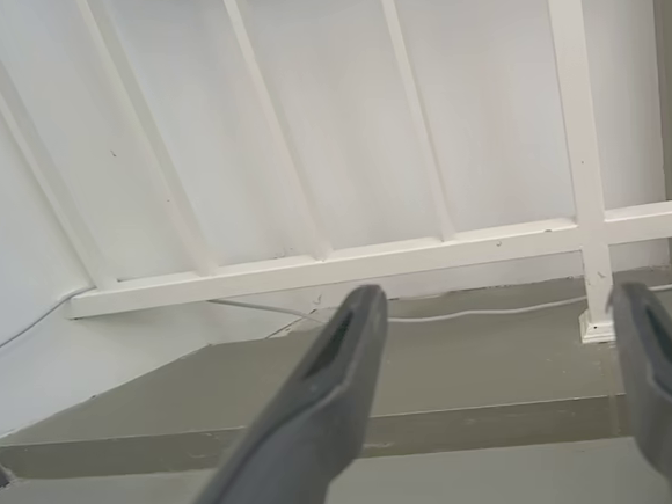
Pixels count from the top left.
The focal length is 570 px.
In the depth comparison of point (170, 100) and point (175, 192), the closer one is point (175, 192).
In the depth comparison of point (99, 140) and point (228, 489), the closer one is point (228, 489).
The distance between the lens and point (190, 326) is one hundred sixteen centimetres.
Point (392, 226) lies at roughly one hundred nine centimetres from the camera.
The distance from the camera to point (367, 122) comes out to one hundred three centimetres.
Going straight from point (190, 326) to point (367, 122) covers fifty-one centimetres.
The straight-line distance between point (99, 140) and point (175, 192) is twenty centimetres.
